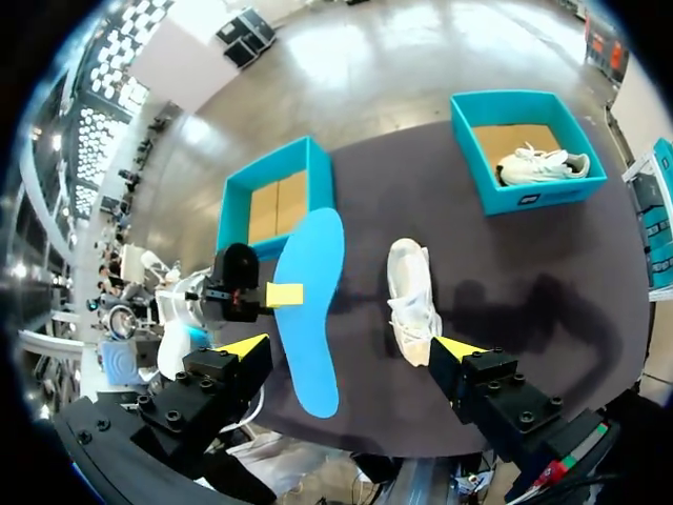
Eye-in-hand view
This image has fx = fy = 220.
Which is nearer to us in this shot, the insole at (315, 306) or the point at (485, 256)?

The insole at (315, 306).

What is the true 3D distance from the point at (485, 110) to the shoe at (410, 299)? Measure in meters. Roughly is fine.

0.56 metres.

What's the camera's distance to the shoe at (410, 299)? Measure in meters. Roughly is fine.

0.37 metres.

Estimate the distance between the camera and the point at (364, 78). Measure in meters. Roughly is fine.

1.78 metres.

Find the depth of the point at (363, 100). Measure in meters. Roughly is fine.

1.71 metres.

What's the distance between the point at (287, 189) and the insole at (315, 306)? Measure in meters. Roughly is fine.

0.60 metres.

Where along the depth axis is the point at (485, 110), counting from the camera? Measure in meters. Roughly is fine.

0.43 metres.

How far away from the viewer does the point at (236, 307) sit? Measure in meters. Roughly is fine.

0.25 metres.

